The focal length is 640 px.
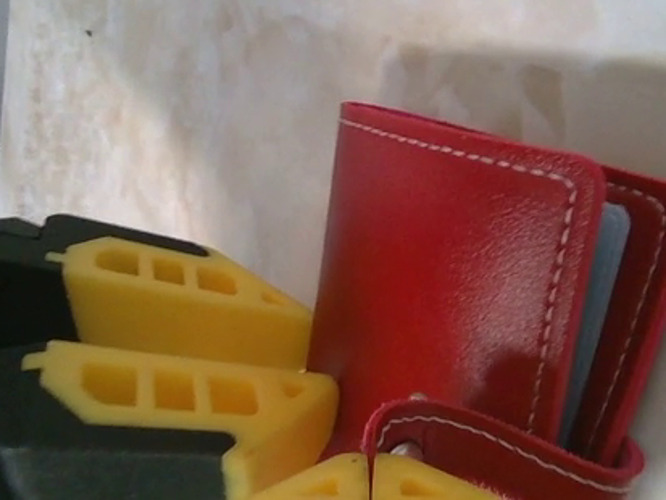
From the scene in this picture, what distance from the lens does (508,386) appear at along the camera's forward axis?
98mm

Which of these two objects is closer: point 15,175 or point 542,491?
point 542,491

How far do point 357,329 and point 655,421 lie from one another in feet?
0.194

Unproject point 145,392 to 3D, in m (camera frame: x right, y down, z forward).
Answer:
(-0.034, 0.026, 0.119)

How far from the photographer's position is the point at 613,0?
103 mm

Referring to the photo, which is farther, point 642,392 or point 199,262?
point 199,262

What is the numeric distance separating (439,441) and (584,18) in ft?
0.248

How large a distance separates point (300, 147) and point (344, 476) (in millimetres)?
114

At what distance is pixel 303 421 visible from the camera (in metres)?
0.129

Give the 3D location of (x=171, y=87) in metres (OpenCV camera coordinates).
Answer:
(-0.063, -0.064, 0.252)

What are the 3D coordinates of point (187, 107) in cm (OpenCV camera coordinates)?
(-5.4, -5.3, 24.0)

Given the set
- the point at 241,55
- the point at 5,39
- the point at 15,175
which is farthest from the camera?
the point at 5,39

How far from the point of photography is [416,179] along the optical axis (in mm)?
113

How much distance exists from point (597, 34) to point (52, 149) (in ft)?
1.225

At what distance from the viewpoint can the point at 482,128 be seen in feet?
0.415

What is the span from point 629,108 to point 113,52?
267mm

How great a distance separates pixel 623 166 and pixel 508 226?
0.025 meters

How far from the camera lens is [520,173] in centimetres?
9.3

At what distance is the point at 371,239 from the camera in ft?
0.415

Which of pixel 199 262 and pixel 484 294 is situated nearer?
pixel 484 294

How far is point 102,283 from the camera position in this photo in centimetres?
14.2

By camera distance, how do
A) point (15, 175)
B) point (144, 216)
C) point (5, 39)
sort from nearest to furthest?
point (144, 216), point (15, 175), point (5, 39)

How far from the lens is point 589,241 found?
0.085 meters
